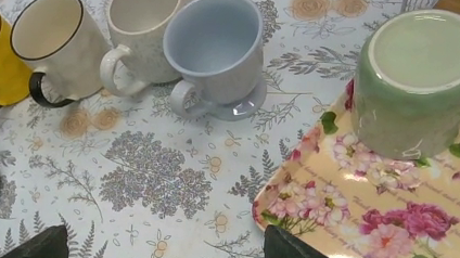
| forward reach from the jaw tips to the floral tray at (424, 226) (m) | 0.105 |
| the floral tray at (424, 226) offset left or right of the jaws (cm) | right 20.1 |
